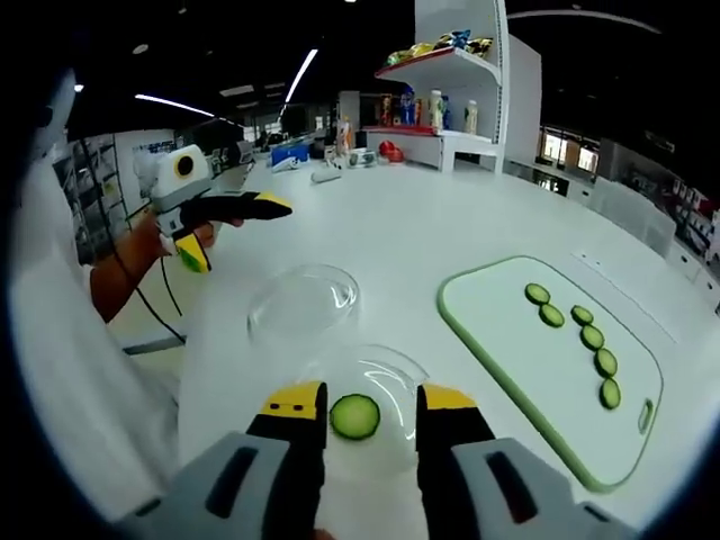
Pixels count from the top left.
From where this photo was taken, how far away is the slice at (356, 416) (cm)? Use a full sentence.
Relative to the camera, the slice at (356, 416) sits at a depth of 13.1 centimetres.
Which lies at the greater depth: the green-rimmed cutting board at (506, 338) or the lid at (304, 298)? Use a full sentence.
Given the green-rimmed cutting board at (506, 338) and the lid at (304, 298), the farther one from the lens is the lid.
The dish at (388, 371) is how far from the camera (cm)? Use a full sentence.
The distance from the camera to the dish at (388, 371) is 16.6 centimetres.
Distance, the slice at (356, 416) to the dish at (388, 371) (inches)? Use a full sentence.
The real-world distance between the slice at (356, 416) and the dish at (388, 371) is approximately 1.8 inches.
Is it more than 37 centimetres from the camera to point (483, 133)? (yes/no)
yes
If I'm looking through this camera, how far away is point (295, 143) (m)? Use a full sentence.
Along the camera's viewing axis, point (295, 143) is 1.137 metres out.
